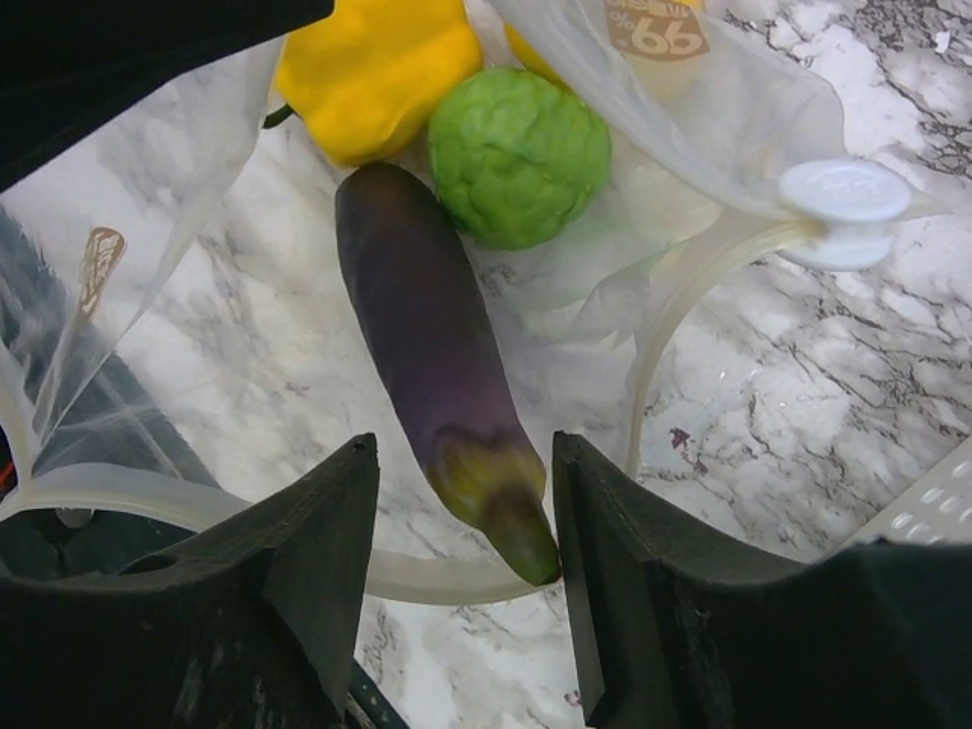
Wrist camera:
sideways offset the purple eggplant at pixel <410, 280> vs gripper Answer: For the fingers to line up with the purple eggplant, the hand should shift 0.020 m left.
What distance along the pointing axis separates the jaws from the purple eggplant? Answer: Along the gripper's pointing direction, the purple eggplant lies ahead of the fingertips by 0.069 m.
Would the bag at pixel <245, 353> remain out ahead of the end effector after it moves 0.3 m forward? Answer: No.
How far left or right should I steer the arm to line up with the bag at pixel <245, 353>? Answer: Seen from the wrist camera, the bag at pixel <245, 353> is offset from the fingertips by 0.130 m left.
